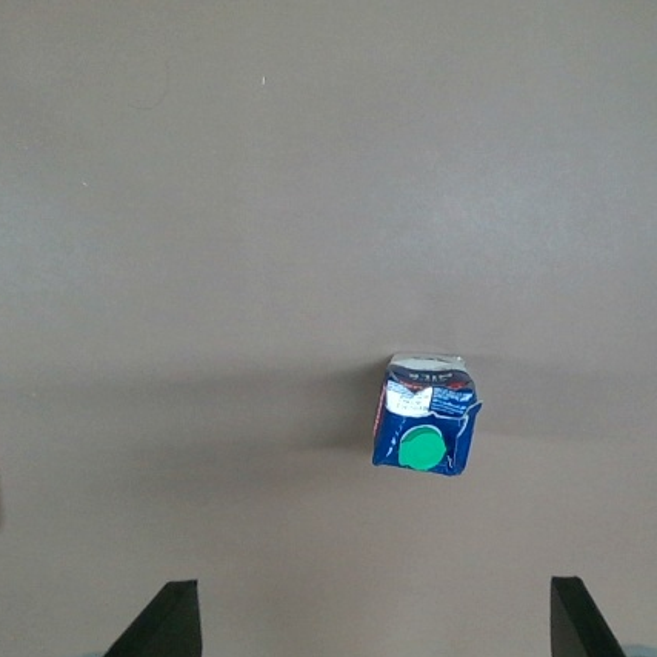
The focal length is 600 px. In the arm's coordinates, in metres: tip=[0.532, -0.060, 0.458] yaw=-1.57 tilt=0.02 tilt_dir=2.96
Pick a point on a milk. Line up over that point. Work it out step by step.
Milk: at (425, 420)
Going straight down, the gripper lands at: (397, 405)
Gap right in the image ≈ 0.020 m
Gap up in the image ≈ -0.011 m
Image right, in the arm's axes = (cos(yaw), sin(yaw)) = (cos(-1.57), sin(-1.57)) = (0.001, -1.000)
Image up, in the arm's axes = (-sin(yaw), cos(yaw)) = (1.000, 0.001)
Move = gap right * image right + gap up * image up = 0.020 * (0.001, -1.000) + (-0.011) * (1.000, 0.001) = (-0.011, -0.020) m
Goal = tip + move = (0.532, -0.060) + (-0.011, -0.020) = (0.521, -0.080) m
Distance to move = sqrt((-0.011)^2 + (-0.020)^2) = 0.023 m
Lined up before moving (within 0.02 m)? 0.023 >= 0.02, so no
